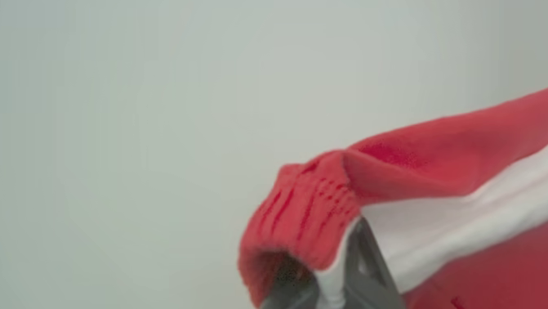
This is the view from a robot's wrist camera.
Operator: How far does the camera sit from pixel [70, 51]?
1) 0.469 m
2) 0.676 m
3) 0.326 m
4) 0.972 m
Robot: 3) 0.326 m
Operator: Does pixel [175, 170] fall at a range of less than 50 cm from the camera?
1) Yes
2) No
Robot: 1) Yes
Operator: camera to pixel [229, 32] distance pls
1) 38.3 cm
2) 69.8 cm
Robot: 1) 38.3 cm
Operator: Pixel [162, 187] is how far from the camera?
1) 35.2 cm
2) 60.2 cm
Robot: 1) 35.2 cm
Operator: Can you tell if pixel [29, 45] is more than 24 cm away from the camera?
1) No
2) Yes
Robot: 2) Yes
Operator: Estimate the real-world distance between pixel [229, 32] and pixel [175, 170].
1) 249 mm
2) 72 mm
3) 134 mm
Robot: 3) 134 mm
